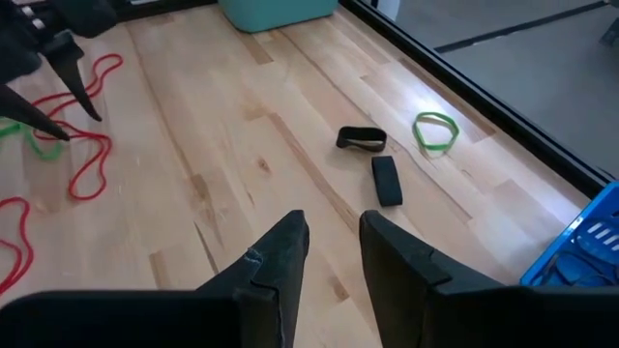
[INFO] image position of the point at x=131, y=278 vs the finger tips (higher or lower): lower
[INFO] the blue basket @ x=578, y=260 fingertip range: 0.29 m
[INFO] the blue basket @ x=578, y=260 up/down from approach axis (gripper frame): 0.11 m down
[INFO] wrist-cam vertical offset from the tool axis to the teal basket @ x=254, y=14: 0.11 m up
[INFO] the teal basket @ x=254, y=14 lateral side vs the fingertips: left
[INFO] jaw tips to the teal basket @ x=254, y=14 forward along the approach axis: 0.41 m
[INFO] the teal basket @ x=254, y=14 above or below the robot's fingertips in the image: above
